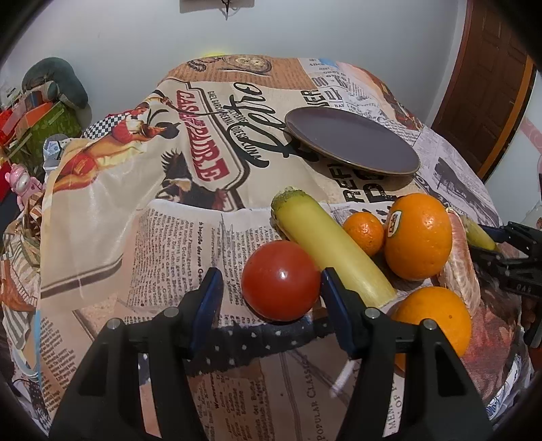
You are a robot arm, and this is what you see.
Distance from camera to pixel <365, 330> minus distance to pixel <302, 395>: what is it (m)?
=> About -0.024 m.
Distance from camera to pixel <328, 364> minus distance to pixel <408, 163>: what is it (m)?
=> About -0.124 m.
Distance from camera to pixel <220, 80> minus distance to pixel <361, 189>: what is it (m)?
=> About 0.149 m.
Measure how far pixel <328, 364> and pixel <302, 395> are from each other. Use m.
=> About 0.025 m.
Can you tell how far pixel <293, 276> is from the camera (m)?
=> About 0.104 m.
